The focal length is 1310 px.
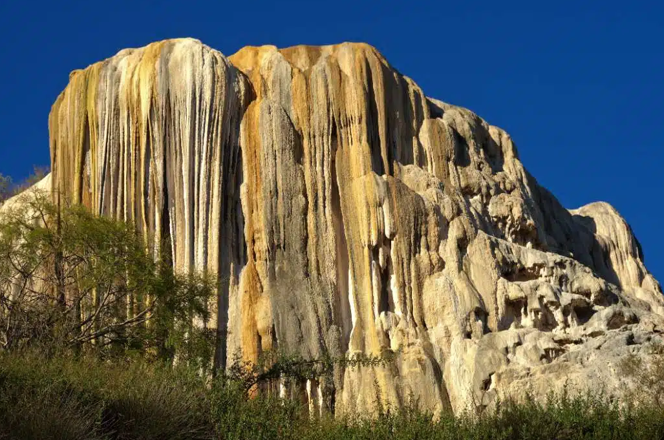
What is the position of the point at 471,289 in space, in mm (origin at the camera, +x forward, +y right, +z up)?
(38280, 4054, -2036)

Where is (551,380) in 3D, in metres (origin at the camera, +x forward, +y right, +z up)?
(33.86, 5.64, -4.13)

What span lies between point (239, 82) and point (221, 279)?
22.7 feet

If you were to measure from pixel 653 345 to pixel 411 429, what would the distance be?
8653 mm

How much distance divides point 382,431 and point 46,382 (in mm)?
7060

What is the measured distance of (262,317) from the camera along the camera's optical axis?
121 ft

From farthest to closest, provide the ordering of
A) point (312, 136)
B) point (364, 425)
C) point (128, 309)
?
point (312, 136) → point (128, 309) → point (364, 425)

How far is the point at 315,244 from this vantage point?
38538mm

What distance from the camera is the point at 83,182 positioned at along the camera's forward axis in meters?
39.8

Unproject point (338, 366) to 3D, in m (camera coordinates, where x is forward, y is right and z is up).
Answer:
(36.46, 0.18, -4.08)

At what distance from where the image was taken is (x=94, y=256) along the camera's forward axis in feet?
110

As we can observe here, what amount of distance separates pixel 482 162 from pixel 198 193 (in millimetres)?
11920

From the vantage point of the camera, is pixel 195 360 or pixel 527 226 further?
pixel 527 226

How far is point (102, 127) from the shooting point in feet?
130

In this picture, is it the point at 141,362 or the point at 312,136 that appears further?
the point at 312,136

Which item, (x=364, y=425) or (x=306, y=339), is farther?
(x=306, y=339)

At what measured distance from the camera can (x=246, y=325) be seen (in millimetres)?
36842

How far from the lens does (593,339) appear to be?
35810 mm

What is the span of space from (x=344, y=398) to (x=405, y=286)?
4.24 metres

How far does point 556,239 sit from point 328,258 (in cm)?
1403

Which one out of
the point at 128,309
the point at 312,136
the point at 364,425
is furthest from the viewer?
the point at 312,136

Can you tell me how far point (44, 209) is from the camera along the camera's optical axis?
1416 inches

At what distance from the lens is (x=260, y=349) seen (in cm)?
3651
